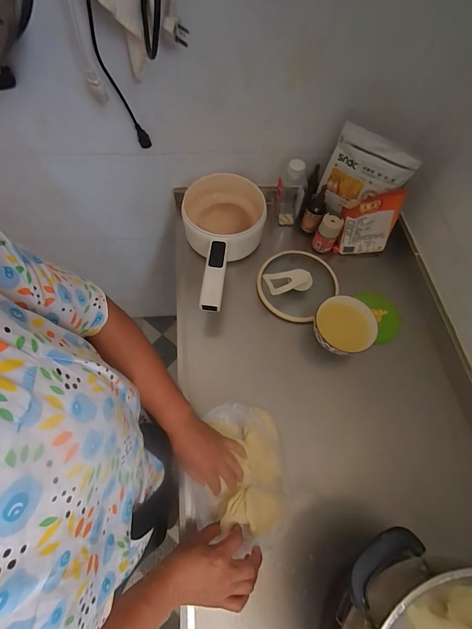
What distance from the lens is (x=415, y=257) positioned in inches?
27.28

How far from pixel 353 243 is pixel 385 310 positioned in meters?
0.186

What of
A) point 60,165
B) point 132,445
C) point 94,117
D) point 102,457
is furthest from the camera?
point 60,165

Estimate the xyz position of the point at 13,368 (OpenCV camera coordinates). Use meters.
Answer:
(-0.149, 0.036, 0.190)

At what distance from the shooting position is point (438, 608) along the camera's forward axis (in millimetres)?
370

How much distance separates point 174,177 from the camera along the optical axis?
0.728 meters

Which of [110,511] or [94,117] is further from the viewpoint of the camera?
[94,117]

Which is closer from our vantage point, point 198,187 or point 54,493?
point 54,493

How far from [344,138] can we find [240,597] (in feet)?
2.725

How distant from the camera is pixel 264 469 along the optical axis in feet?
1.650

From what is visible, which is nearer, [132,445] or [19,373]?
[19,373]

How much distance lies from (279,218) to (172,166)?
0.993 feet

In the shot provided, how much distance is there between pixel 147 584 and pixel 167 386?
0.800ft

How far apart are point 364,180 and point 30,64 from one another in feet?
2.297

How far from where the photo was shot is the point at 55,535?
196 millimetres

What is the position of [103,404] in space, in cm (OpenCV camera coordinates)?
(-11.5, 7.7, 24.4)

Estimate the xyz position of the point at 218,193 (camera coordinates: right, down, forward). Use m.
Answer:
(-0.046, -0.318, 0.743)

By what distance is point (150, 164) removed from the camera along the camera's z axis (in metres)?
0.695

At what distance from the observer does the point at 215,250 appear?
24.95 inches

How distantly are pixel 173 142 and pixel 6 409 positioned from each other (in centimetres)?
65.2

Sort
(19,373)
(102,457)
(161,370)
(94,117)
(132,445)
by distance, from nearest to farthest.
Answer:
(19,373), (102,457), (132,445), (161,370), (94,117)

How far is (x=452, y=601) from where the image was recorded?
37.3 cm

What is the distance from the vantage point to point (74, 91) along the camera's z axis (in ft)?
1.815
